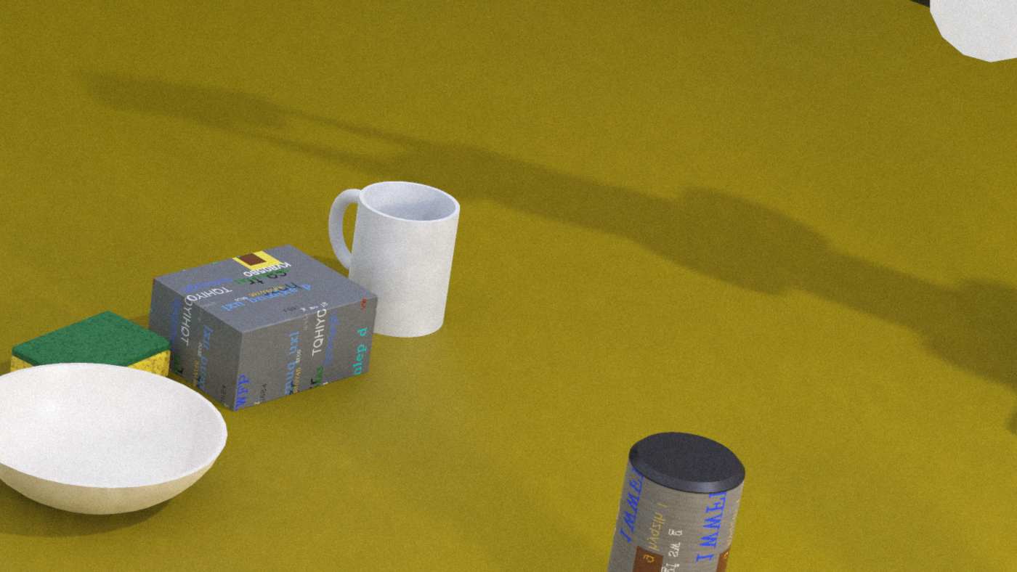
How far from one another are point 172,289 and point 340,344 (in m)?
0.117

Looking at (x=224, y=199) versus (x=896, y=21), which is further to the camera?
(x=896, y=21)

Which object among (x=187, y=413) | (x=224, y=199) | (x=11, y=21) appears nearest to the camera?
(x=187, y=413)

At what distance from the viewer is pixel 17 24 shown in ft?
7.647

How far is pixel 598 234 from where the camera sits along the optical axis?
6.872 feet

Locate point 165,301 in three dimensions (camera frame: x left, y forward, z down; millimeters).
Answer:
(225, 1766, 10)

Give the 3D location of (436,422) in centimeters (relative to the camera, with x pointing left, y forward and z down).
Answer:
(4.7, 176.6, 9.0)

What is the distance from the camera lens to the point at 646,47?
99.15 inches

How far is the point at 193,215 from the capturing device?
2.015 meters

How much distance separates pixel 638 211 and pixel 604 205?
2.8 cm

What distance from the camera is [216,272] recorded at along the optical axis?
1.790m

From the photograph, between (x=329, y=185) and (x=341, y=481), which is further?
(x=329, y=185)

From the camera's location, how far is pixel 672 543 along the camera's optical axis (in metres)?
1.492

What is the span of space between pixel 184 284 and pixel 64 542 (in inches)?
10.11

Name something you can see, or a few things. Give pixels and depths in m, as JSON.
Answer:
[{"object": "box", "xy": [263, 325], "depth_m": 1.728}]

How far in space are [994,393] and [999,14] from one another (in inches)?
11.67

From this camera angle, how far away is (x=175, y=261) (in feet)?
6.349

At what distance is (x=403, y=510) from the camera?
165.4cm
